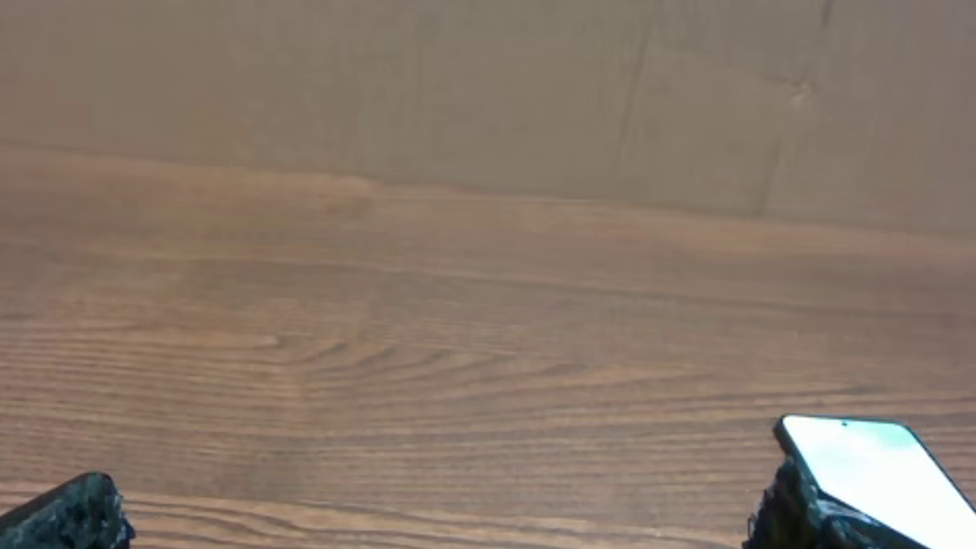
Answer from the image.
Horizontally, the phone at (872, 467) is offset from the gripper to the right.
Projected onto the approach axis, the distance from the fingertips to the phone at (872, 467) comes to 19.4 cm.
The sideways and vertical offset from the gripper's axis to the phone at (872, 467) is 21.9 cm to the right and 16.8 cm down.
